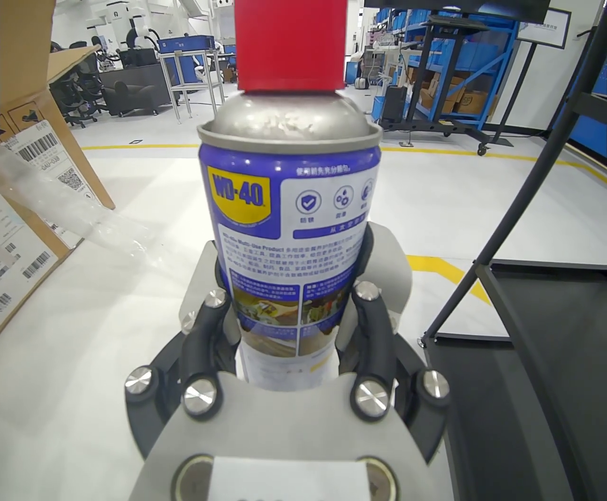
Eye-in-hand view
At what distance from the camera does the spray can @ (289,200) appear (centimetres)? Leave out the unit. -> 6.5
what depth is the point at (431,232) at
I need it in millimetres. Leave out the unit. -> 1282
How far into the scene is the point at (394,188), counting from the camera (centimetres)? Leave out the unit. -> 165.4
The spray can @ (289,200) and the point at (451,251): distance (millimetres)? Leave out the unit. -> 1392
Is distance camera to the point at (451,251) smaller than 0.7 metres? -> No
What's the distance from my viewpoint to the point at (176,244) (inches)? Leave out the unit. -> 10.8
